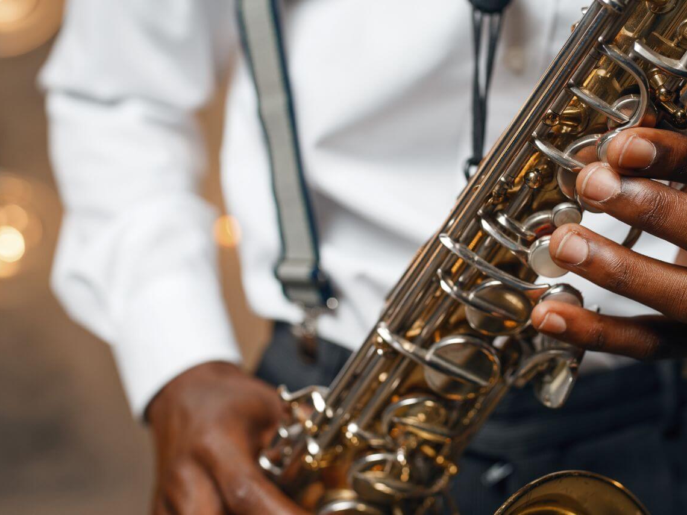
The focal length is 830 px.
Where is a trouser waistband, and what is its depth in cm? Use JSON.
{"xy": [520, 406], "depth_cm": 54.9}
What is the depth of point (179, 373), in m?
0.567
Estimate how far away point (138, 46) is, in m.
0.621
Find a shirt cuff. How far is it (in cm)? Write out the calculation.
Pixel: (171, 336)
Opposite edges: (123, 385), (217, 286)
Size in pixels = √((217 - 123)² + (385 - 286)²) = 137 px
Actual size ≈ 9.6 cm
Depth = focal length × actual size / size in pixels = 830 × 9.6 / 137 = 58.2 cm
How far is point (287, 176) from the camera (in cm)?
56.5
